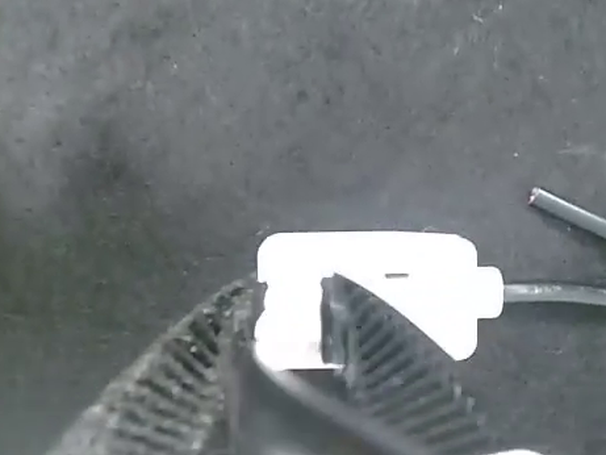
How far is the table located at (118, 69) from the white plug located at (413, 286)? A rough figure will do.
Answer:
9 cm.
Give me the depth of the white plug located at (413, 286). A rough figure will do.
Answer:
14 cm.
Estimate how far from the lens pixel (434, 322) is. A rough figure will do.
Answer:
14 cm.
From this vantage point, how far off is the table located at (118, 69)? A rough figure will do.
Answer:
15 cm.
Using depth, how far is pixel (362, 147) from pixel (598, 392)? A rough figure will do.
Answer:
9 cm.
